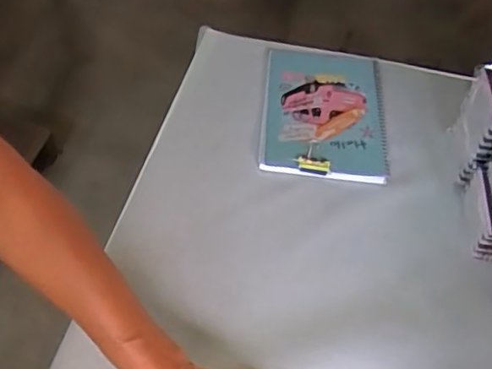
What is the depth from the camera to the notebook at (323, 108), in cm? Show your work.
Edges: (323, 52), (323, 177)
Real size across the line of sight ≈ 16.4 cm
Size in pixels = 177 - 52 = 125 px
Focal length ≈ 540 px
Distance from the camera = focal length · real size / size in pixels = 540 · 16.4 / 125 = 70.8 cm
